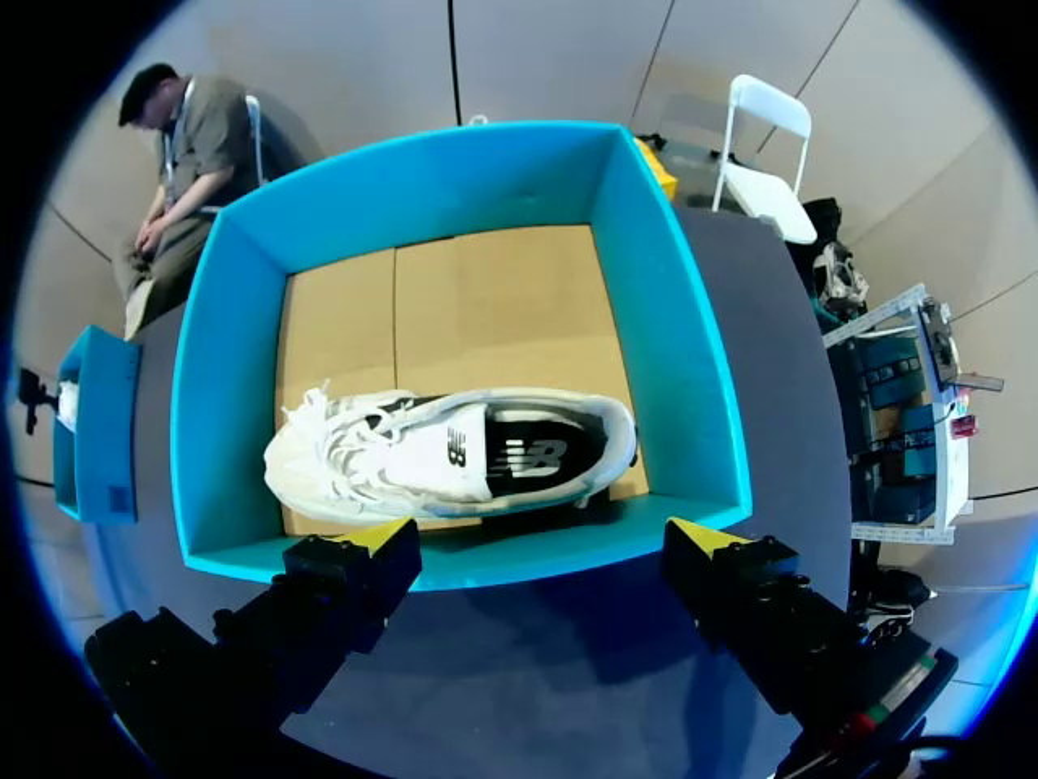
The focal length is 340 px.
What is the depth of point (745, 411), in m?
0.317
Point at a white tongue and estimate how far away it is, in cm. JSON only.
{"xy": [438, 458], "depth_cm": 18.0}
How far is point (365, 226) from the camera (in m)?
0.269
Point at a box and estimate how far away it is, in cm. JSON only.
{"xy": [441, 185], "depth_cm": 24.8}
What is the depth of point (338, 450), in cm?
19.1
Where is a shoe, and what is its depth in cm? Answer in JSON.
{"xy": [480, 453], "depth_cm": 17.5}
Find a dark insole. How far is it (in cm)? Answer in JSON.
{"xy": [531, 455], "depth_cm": 24.4}
